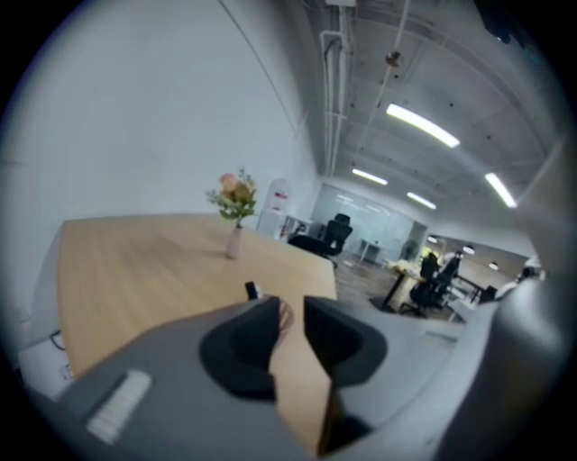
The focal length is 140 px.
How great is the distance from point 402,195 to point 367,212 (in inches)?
64.95

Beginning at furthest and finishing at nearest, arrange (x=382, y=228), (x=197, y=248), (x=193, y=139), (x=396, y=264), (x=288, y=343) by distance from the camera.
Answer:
1. (x=382, y=228)
2. (x=396, y=264)
3. (x=193, y=139)
4. (x=197, y=248)
5. (x=288, y=343)

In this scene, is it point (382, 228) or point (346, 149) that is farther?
point (382, 228)

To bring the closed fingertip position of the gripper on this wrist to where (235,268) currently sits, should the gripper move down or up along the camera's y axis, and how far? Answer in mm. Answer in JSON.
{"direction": "down", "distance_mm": 75}

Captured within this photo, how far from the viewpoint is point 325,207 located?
5.24 metres

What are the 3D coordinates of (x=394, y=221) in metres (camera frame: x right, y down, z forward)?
(4.087, -0.414, 4.562)

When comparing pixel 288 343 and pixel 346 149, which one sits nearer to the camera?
pixel 288 343

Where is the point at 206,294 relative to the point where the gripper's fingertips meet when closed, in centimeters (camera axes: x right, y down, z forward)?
(-21.2, 10.2, 17.5)

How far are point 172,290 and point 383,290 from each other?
352.5 centimetres

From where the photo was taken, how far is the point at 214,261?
43.4 centimetres

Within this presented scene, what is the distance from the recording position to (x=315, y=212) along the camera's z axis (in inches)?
211.05

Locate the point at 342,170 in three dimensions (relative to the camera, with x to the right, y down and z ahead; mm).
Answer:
(2075, -2425, 4948)

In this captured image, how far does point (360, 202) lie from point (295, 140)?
153.18 inches

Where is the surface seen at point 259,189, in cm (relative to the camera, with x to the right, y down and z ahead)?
(-38.0, -52.6, 163.4)

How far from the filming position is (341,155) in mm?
4737

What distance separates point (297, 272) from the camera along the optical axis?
0.57 meters

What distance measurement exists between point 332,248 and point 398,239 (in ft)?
12.65

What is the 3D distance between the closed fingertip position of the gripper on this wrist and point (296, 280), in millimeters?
419

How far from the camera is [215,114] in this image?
670 mm

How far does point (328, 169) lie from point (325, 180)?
668mm

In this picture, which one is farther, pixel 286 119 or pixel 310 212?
pixel 310 212

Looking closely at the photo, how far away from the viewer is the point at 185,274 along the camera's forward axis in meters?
0.32

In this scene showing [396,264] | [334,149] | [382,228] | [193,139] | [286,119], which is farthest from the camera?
[382,228]

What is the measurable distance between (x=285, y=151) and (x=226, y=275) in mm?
2027

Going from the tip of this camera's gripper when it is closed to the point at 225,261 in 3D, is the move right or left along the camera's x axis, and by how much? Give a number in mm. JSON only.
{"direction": "left", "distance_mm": 240}

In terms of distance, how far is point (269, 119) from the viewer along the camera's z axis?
120.6cm

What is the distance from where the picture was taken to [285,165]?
2.09 metres
